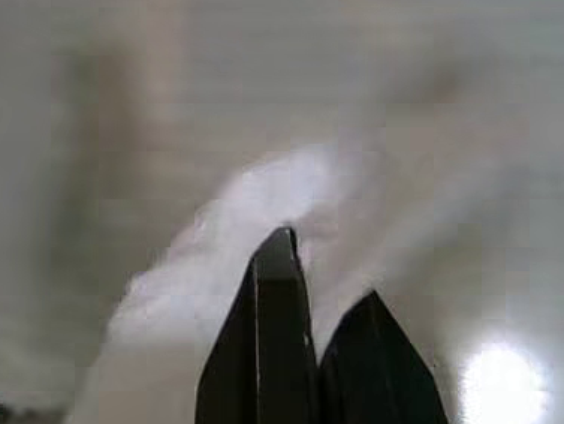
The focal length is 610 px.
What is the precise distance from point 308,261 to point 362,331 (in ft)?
0.079

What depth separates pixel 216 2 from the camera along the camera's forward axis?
2.614 ft

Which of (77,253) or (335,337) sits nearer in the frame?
(335,337)

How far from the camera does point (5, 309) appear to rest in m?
0.812

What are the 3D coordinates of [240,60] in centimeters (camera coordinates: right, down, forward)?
(-5.6, -19.7, 79.1)

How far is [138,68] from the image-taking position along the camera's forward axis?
80.7 centimetres

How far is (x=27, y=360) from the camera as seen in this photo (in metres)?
0.799

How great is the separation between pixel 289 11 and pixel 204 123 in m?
0.185

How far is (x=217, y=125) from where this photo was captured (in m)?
0.790

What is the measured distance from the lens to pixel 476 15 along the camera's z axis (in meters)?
0.808

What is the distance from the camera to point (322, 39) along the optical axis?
2.595ft

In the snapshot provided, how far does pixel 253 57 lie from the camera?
0.790m

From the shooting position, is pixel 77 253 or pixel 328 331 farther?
pixel 77 253

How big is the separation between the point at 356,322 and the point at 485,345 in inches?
22.28

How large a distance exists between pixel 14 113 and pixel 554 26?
74.1 centimetres

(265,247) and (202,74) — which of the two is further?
(202,74)

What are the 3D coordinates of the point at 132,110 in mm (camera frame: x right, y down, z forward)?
(-201, -136, 803)

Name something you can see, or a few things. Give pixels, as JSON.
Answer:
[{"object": "crumpled white tissue-like scrap", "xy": [213, 267]}]
